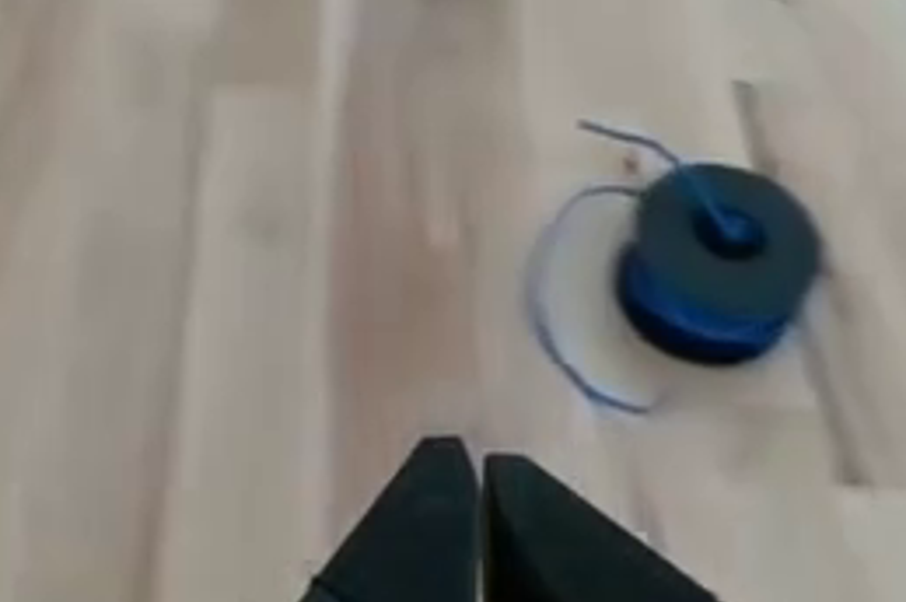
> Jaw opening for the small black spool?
Around 2.4 in, I'd say.
